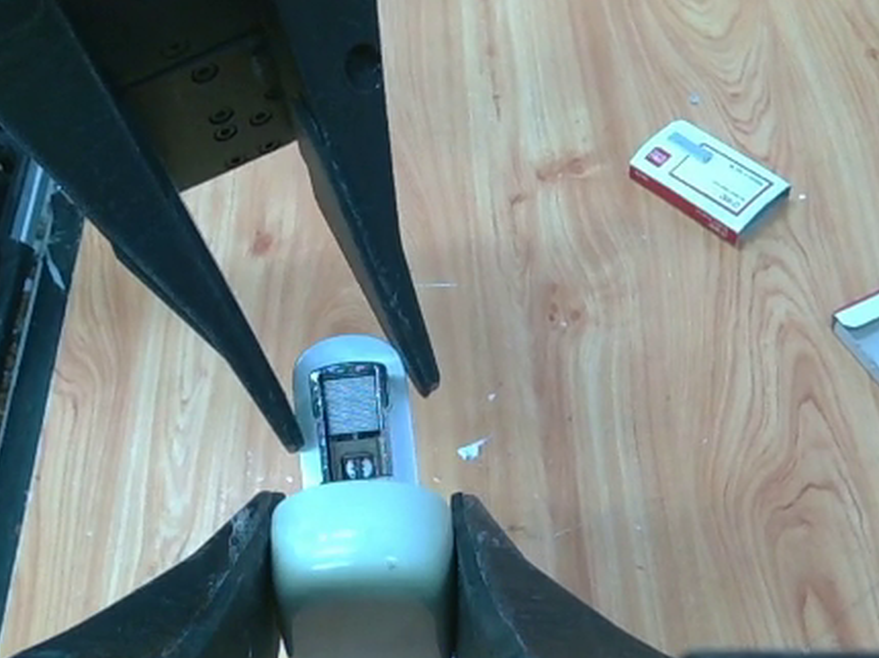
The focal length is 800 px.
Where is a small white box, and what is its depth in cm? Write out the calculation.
Location: (716, 184)
Edge pixels: (651, 141), (765, 217)
Span in pixels = √((765 - 651)² + (217 - 141)²) = 137 px
True span ≈ 7.0 cm
Depth = focal length · true span / span in pixels = 800 · 7.0 / 137 = 40.9 cm
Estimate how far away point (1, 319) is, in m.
0.458
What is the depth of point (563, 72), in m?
0.455
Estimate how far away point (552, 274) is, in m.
0.399
